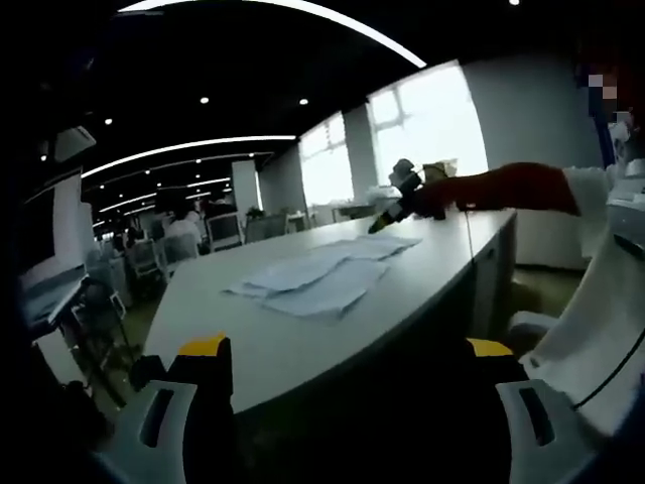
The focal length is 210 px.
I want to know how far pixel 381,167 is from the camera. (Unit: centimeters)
320.1 centimeters

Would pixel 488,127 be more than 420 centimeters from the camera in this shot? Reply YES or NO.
NO

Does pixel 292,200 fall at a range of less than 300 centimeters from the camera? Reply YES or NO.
NO

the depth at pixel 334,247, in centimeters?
82.0 centimeters

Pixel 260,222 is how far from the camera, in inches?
63.3 inches

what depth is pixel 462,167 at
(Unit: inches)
87.0 inches

